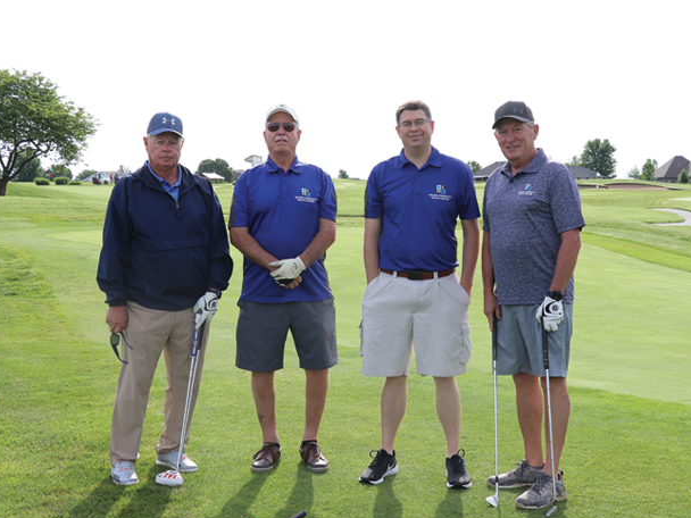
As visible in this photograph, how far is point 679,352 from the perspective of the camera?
275 inches

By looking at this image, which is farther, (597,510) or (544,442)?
(544,442)

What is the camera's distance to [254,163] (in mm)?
4729

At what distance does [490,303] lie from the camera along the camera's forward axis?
3.87 metres

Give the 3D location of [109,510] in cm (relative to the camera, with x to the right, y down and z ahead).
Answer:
(-130, 138, 313)

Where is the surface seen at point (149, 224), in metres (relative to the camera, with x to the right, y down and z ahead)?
(-1.28, -0.23, 3.74)

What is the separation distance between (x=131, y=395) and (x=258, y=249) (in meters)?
1.27

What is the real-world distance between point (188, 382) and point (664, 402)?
3871 millimetres

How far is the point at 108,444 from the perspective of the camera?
3960 millimetres

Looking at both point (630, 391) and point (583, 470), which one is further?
point (630, 391)

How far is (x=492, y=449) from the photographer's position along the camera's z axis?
4.02 m

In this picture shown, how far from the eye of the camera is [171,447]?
383 centimetres

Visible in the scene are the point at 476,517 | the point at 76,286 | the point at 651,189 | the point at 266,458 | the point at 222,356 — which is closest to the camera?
the point at 476,517

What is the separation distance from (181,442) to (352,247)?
1188cm

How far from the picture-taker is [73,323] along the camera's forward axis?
763 centimetres

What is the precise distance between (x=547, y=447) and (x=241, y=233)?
2400 mm

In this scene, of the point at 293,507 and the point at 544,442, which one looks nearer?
the point at 293,507

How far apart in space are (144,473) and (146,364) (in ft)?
2.27

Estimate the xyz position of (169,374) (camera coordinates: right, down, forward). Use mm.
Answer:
(-1224, 804, 3989)

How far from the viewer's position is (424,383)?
17.5 ft

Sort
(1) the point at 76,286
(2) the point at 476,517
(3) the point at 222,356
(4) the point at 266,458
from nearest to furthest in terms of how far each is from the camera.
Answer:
(2) the point at 476,517, (4) the point at 266,458, (3) the point at 222,356, (1) the point at 76,286

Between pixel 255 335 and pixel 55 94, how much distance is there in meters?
45.4

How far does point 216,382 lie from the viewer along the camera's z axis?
5169mm
